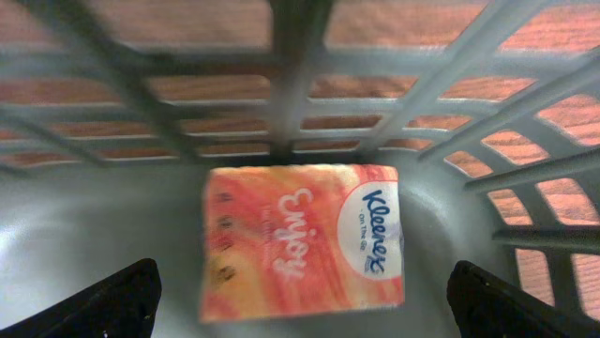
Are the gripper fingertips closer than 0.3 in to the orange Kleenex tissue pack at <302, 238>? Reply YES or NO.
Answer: NO
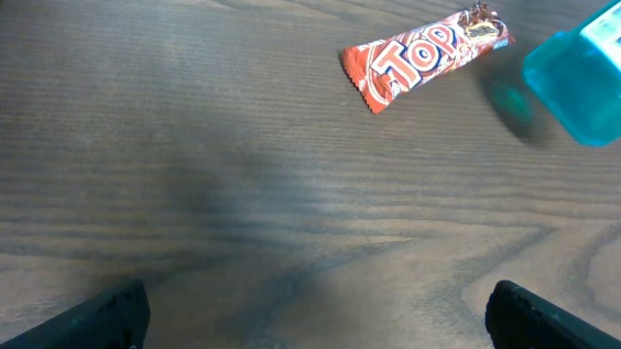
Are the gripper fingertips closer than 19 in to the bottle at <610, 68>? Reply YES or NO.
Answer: YES
